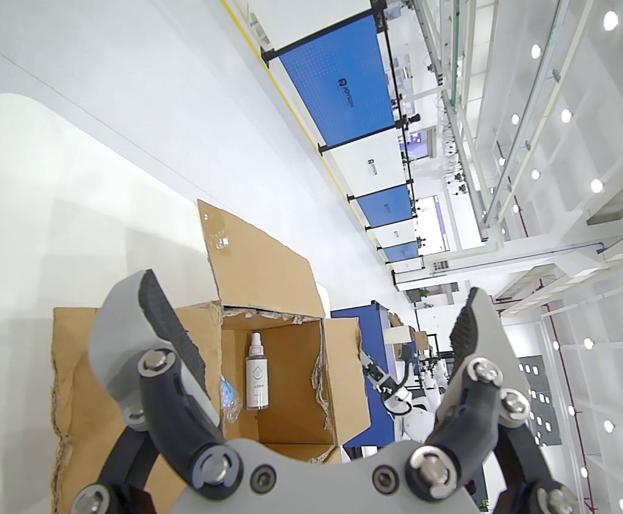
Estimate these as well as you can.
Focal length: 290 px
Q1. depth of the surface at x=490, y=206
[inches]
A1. approx. 242.9 in

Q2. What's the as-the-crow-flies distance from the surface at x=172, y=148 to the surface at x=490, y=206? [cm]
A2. approx. 658.7 cm

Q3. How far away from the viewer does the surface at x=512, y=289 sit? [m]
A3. approx. 6.788 m

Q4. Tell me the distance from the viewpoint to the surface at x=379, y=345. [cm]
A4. approx. 126.6 cm

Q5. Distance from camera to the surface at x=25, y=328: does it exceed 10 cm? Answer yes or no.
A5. yes

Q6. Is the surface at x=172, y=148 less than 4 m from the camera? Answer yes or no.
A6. yes

